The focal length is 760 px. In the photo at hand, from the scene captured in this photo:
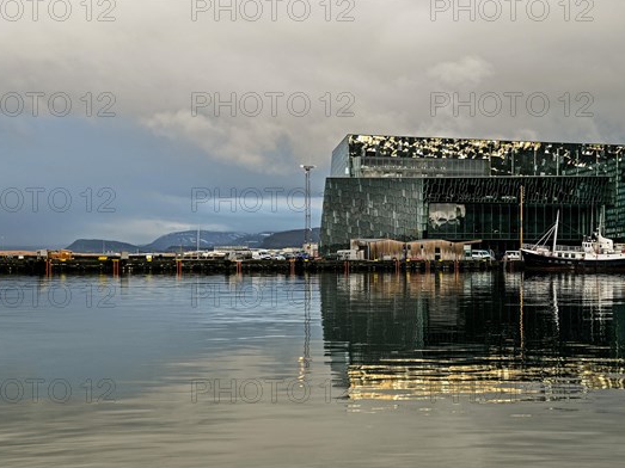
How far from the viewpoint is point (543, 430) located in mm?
18072

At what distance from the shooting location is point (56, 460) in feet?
51.6

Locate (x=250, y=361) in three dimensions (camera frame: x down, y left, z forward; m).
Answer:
(4.95, 2.41, 29.62)

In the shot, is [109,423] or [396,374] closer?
[109,423]

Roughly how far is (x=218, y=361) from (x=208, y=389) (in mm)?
6158

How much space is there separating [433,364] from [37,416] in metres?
14.5

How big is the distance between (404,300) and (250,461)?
48560mm

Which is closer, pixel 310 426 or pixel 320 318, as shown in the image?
pixel 310 426

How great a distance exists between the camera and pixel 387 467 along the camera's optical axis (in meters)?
15.3

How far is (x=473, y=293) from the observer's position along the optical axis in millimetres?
76228

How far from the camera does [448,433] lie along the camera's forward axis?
58.3 ft

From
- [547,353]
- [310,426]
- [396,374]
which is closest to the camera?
[310,426]

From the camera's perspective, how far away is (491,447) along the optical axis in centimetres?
1664

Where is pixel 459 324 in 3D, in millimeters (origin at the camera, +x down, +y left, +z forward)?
(5183, -8434, 43809)

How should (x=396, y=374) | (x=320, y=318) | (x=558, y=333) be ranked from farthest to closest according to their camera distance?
(x=320, y=318) > (x=558, y=333) > (x=396, y=374)

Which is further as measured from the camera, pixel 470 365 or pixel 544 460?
pixel 470 365

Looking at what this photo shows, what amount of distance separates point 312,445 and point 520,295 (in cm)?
5897

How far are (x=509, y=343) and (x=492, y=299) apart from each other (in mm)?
32246

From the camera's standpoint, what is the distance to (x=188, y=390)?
23.4 m

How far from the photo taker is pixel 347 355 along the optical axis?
102ft

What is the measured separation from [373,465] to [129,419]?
23.3ft

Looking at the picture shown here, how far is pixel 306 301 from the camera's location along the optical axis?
63886 millimetres

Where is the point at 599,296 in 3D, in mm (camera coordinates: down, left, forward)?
(5785, -26402, 70347)
